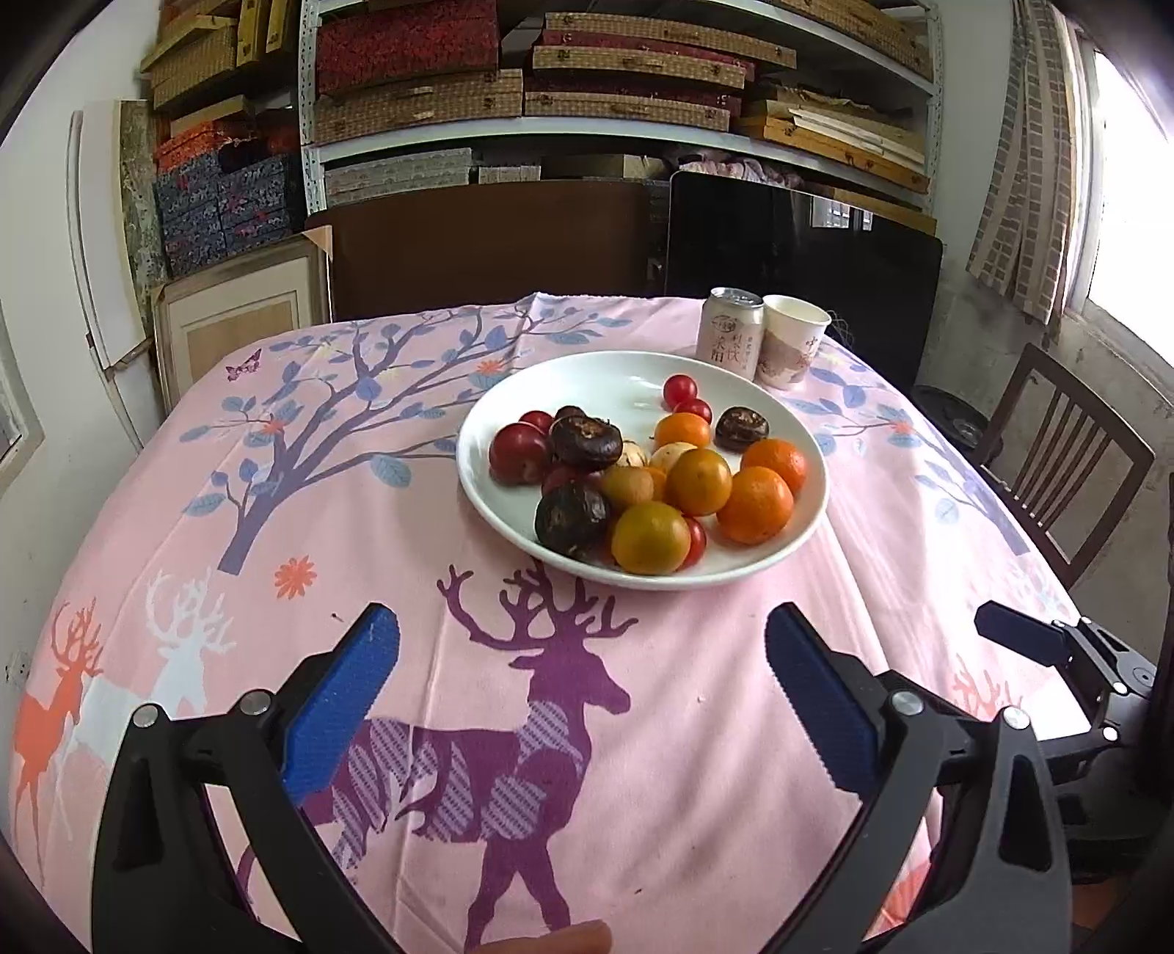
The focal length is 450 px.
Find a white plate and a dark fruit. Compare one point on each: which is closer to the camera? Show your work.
White plate: pixel (617, 385), depth ≈ 39.1 cm
Dark fruit: pixel (519, 452), depth ≈ 28.1 cm
Comparison: 28.1 < 39.1
Answer: dark fruit
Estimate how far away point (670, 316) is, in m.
0.553
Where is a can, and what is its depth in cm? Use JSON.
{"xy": [731, 312], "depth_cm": 37.7}
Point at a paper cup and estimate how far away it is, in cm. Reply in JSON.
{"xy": [792, 336], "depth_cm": 38.3}
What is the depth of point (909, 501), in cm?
29.3
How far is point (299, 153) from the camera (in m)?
0.789
